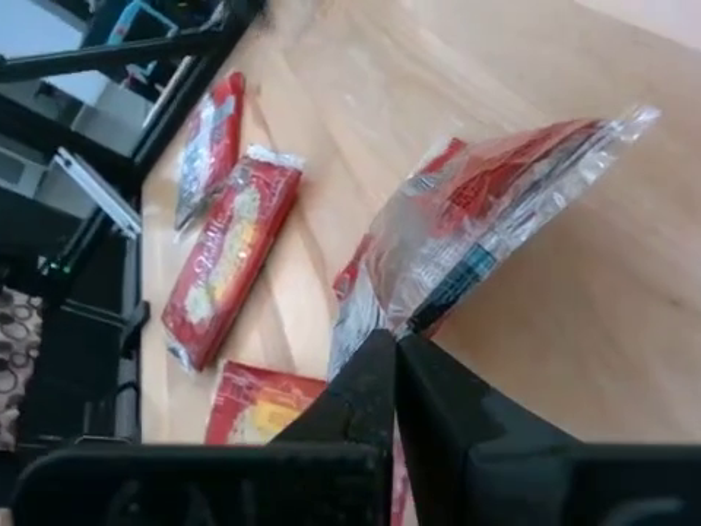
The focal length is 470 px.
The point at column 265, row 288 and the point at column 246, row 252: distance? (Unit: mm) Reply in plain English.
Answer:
Measured in 3D, the distance from the point at column 265, row 288 to the point at column 246, row 252 is 34 millimeters.
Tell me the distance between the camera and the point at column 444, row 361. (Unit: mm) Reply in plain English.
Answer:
The distance between the camera and the point at column 444, row 361 comes out to 85 millimeters.
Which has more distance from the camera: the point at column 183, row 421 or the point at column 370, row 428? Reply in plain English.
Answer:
Seen from the camera, of the point at column 370, row 428 and the point at column 183, row 421 the further one is the point at column 183, row 421.
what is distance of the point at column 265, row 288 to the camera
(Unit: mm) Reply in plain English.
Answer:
The depth of the point at column 265, row 288 is 330 millimeters.
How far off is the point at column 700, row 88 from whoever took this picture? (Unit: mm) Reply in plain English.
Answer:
The distance between the lens and the point at column 700, row 88 is 172 millimeters.
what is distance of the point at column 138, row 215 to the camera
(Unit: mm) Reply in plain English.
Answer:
The point at column 138, row 215 appears at a camera distance of 600 millimeters.
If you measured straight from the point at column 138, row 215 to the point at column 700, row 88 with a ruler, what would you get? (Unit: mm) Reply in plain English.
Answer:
The point at column 700, row 88 lies at a distance from the point at column 138, row 215 of about 586 millimeters.
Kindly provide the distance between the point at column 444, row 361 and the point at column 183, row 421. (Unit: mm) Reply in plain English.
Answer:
From the point at column 444, row 361 to the point at column 183, row 421 it is 310 millimeters.
